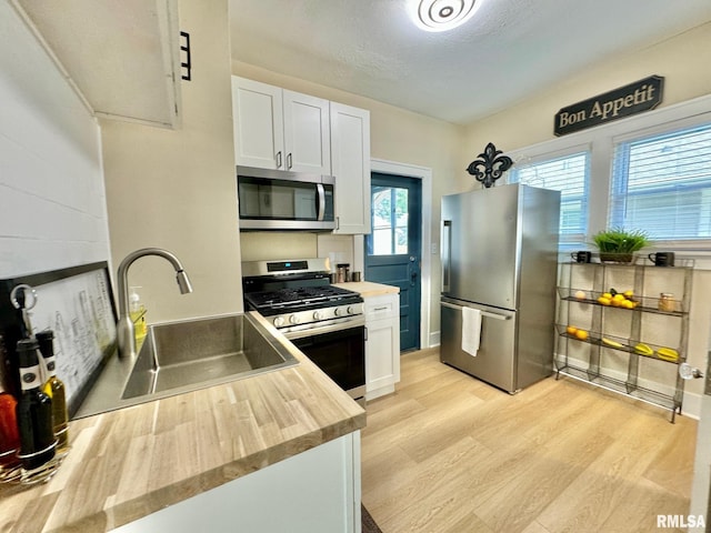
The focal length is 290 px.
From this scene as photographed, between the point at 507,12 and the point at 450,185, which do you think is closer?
the point at 507,12

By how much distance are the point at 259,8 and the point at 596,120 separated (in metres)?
2.68

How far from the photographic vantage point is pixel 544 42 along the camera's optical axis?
6.70ft

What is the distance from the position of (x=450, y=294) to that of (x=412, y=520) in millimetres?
1889

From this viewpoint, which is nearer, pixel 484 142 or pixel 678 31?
pixel 678 31

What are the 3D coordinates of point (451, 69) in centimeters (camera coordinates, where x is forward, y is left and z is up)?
(235, -77, 159)

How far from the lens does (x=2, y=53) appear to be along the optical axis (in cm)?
58

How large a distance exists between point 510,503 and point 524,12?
8.89ft

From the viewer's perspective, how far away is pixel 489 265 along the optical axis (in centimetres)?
249

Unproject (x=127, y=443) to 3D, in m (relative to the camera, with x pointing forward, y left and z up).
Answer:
(0.56, 0.44, -0.34)

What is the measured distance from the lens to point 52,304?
2.22 ft

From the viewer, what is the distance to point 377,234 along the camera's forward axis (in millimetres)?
3059

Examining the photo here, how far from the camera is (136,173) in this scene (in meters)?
1.32

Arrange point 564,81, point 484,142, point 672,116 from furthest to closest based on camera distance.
point 484,142 > point 564,81 > point 672,116

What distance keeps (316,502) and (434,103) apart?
10.7 ft

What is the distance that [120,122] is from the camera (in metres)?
1.27

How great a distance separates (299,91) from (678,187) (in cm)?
295

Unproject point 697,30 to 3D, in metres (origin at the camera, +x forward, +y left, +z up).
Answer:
(1.94, -2.27, 1.57)

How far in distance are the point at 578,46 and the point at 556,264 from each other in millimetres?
1665

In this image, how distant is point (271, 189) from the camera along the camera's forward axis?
192 cm

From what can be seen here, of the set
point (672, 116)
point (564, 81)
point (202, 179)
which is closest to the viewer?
point (202, 179)

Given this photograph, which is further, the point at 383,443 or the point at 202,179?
the point at 383,443

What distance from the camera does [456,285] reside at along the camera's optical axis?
2.80 m
